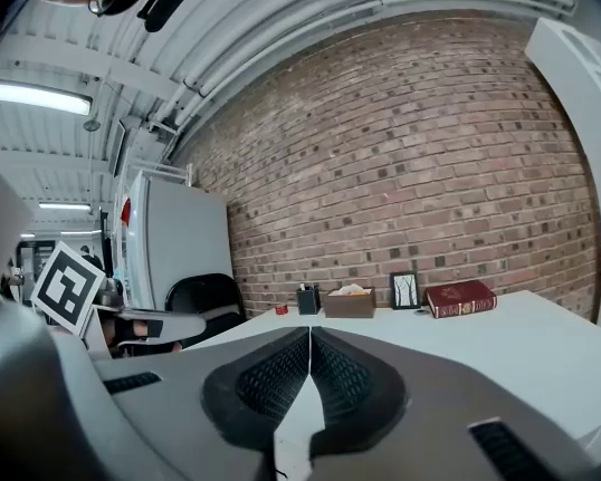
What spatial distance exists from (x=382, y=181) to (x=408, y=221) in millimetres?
211

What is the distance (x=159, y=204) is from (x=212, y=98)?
1.564 m

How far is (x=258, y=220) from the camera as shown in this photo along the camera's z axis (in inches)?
41.69

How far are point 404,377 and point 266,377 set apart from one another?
5.9 cm

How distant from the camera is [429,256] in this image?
1.914ft

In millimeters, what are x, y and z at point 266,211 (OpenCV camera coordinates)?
(-210, -178, 1026)

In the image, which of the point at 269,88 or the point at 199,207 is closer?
the point at 199,207

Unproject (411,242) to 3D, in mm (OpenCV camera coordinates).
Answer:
(461, 8, 622)

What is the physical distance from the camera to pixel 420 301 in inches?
22.27

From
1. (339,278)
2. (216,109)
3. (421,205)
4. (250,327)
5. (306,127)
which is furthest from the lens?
(216,109)

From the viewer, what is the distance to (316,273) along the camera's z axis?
84.8cm

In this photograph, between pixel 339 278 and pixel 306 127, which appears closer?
pixel 339 278

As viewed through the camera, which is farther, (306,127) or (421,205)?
(306,127)

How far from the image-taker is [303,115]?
0.900 m

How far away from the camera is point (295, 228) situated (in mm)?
916

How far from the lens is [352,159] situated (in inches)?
29.64

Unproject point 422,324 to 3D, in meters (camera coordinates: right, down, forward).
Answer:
(0.397, 0.274, 0.440)

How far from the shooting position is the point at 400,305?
600 millimetres

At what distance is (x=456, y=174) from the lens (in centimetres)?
51.7

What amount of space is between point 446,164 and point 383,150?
284 mm

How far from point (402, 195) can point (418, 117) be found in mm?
399

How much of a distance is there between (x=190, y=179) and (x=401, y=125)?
5.801 ft

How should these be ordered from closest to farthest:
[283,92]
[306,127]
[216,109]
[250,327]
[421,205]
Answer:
[421,205] < [250,327] < [306,127] < [283,92] < [216,109]
